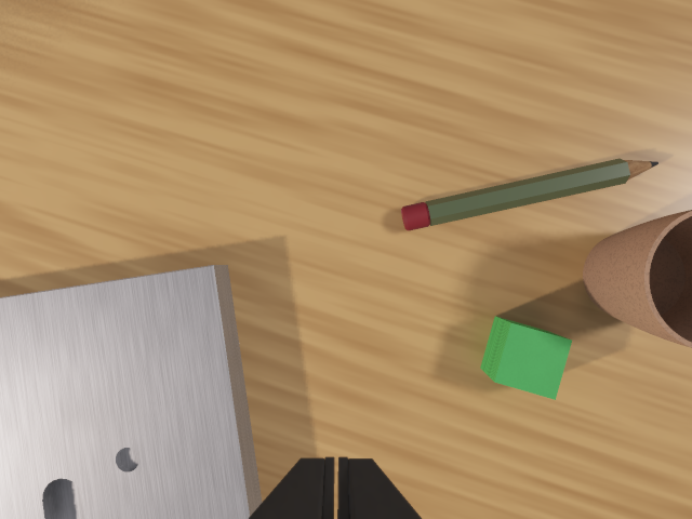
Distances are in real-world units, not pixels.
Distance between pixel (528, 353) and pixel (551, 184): 70 mm
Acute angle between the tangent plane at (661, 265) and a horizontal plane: 0 degrees
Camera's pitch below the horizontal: 86 degrees
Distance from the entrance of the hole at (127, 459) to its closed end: 3 mm
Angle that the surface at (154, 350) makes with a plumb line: 90 degrees
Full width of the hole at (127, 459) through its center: 10 mm
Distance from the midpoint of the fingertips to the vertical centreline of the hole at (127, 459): 104 mm
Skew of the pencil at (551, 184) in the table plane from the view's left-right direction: 12 degrees
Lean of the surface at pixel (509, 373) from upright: 90 degrees
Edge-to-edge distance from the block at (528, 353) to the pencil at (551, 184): 44 mm
